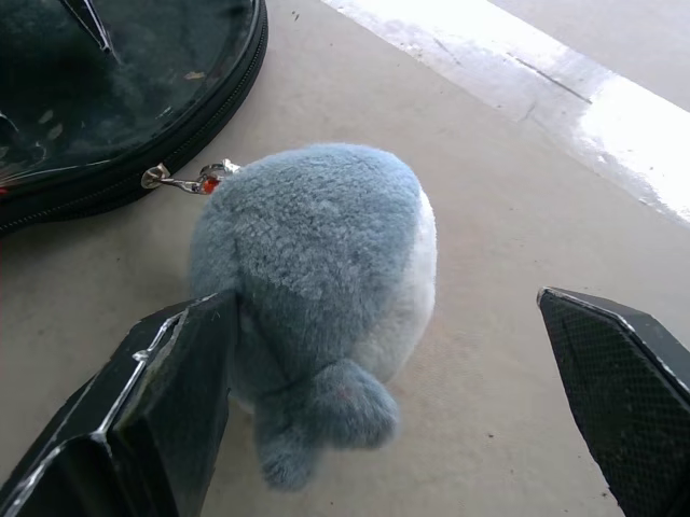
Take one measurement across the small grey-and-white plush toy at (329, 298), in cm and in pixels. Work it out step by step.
Actual span ≈ 7.2 cm
Edge pixels: (275, 155), (384, 442)
Apparent span = √((384 - 275)² + (442 - 155)²) = 307 px
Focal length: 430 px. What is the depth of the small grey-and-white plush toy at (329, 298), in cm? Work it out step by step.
Depth = focal length · actual span / apparent span = 430 · 7.2 / 307 = 10.1 cm
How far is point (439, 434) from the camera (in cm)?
13.1
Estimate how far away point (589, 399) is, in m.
0.080
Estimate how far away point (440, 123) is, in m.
0.179
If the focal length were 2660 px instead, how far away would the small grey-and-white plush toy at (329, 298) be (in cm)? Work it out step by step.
Depth = focal length · actual span / apparent span = 2660 · 7.2 / 307 = 62.4 cm
